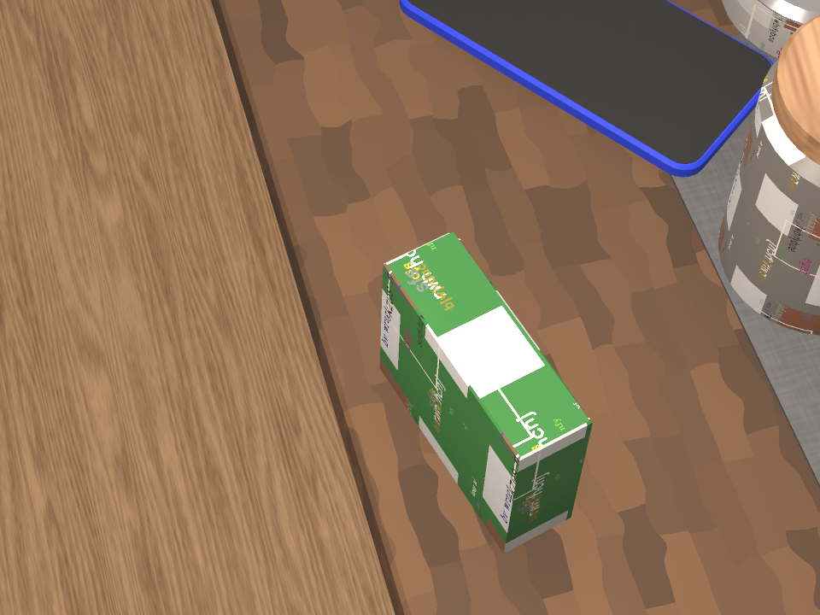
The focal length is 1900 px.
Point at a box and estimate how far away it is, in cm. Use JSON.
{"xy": [481, 391], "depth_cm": 65.6}
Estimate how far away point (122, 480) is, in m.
1.498
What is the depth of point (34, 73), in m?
1.713
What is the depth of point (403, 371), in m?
0.719
